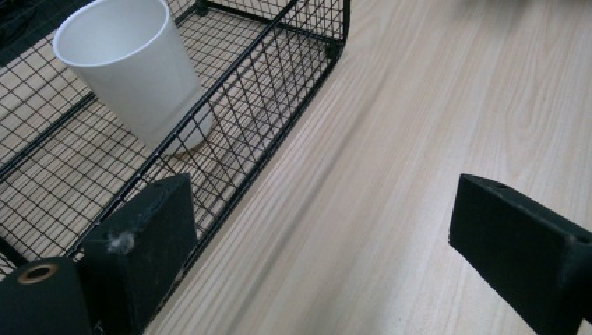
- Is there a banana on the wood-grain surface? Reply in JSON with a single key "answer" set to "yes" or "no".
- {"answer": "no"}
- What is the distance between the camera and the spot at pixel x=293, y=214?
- 23.1 cm
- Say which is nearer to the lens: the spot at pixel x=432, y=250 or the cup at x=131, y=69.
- the cup at x=131, y=69
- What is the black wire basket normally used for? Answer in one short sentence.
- It is used for holding and storing items.
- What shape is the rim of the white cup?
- Round
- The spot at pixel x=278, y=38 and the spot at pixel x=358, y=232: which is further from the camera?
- the spot at pixel x=278, y=38
